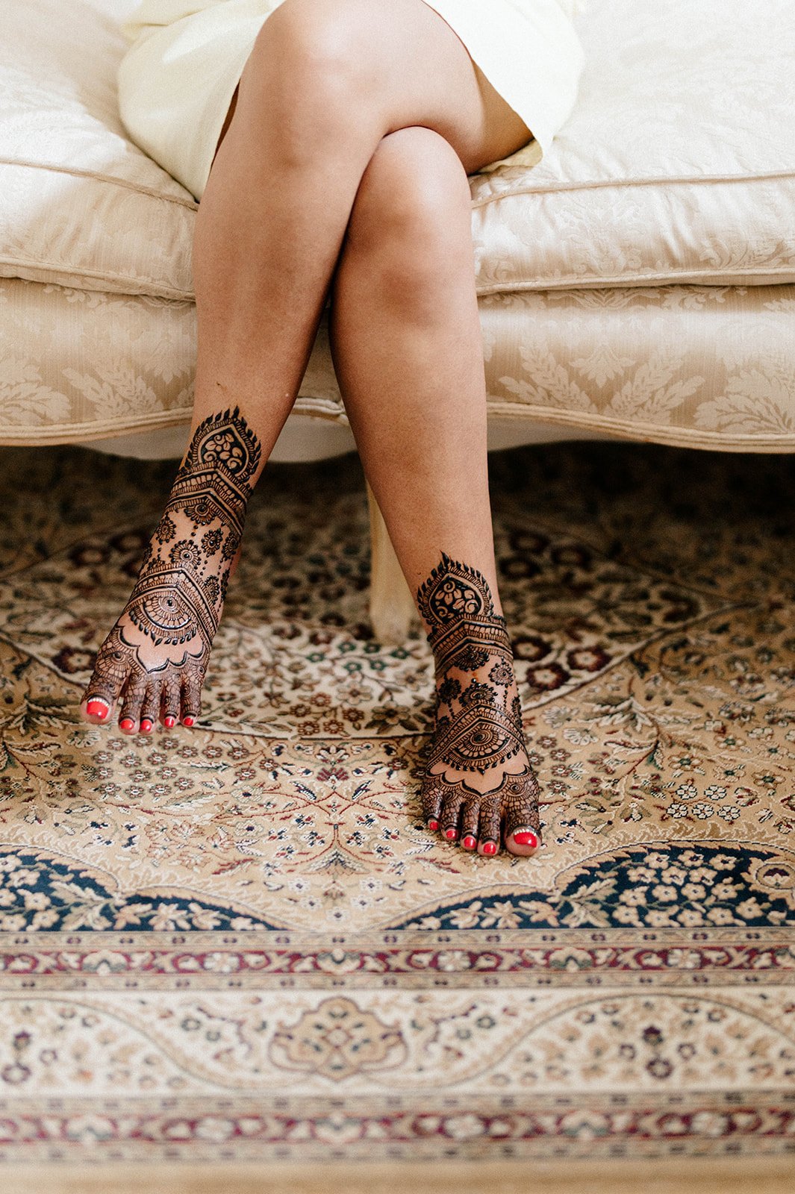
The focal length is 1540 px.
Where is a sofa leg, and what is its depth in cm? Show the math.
Position in the image: (387, 584)
Edge pixels: (368, 485), (396, 644)
Apparent size = √((396 − 368)² + (644 − 485)²) = 161 px
True size ≈ 13.0 cm
Depth = focal length × true size / apparent size = 1540 × 13.0 / 161 = 124.3 cm
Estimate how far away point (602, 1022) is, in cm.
92.6
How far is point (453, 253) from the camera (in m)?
1.047
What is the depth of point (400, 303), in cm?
104.6
